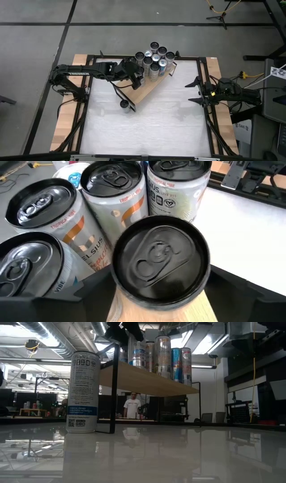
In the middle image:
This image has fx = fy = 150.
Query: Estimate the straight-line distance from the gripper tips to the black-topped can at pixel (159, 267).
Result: about 2.4 cm
